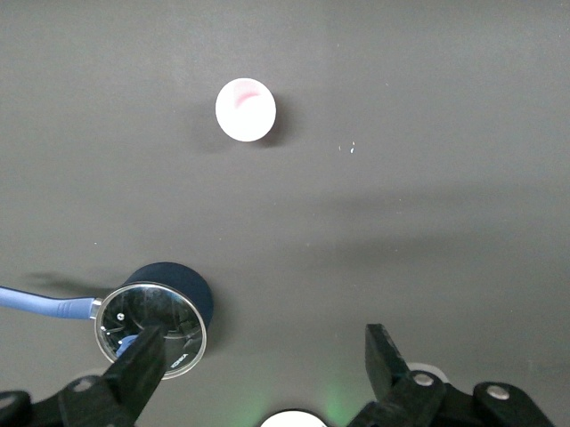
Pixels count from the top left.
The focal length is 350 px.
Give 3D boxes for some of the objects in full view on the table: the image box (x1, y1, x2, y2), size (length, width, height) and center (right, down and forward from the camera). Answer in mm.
- white ball: [216, 78, 276, 141], [76, 74, 81], [-49, -141, 472] mm

